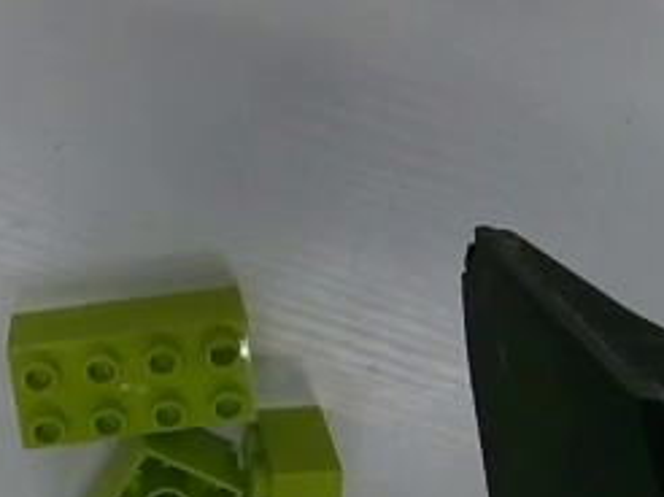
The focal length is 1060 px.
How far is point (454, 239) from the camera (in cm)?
29.7
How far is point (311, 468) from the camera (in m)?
0.282
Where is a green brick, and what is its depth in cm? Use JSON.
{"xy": [122, 368], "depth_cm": 27.6}
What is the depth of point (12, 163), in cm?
27.6
